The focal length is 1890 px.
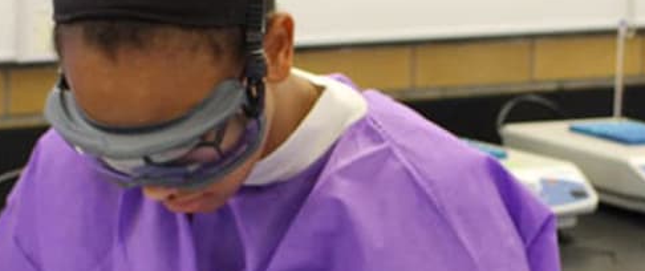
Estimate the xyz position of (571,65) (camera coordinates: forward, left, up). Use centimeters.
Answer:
(358, -47, 13)

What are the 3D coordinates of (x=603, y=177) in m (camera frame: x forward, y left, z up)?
(3.08, -0.46, -0.07)

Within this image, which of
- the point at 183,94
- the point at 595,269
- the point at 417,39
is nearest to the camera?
the point at 183,94

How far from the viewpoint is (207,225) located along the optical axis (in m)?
2.12

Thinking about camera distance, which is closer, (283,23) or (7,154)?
(283,23)

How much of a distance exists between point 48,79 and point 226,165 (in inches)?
47.2

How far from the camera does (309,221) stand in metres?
2.04

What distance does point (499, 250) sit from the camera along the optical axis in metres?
2.08

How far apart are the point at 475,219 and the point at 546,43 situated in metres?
1.50

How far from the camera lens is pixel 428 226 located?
2.05 meters

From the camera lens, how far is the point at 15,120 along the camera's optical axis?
3.15m

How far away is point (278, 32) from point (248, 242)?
0.23 m

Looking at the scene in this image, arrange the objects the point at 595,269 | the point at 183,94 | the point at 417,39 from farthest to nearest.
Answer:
the point at 417,39 → the point at 595,269 → the point at 183,94

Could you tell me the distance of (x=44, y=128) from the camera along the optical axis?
3137mm

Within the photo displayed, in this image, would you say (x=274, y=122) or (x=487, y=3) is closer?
(x=274, y=122)

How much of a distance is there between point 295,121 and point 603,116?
1621mm

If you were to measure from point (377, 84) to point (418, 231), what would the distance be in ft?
4.48

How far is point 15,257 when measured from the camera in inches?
91.6

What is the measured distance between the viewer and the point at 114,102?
1935 millimetres

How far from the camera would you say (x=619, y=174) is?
3033 millimetres

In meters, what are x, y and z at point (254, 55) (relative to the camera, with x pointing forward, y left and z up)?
(1.99, 0.07, 0.08)

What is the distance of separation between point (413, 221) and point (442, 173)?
76 millimetres

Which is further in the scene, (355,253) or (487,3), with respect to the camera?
(487,3)
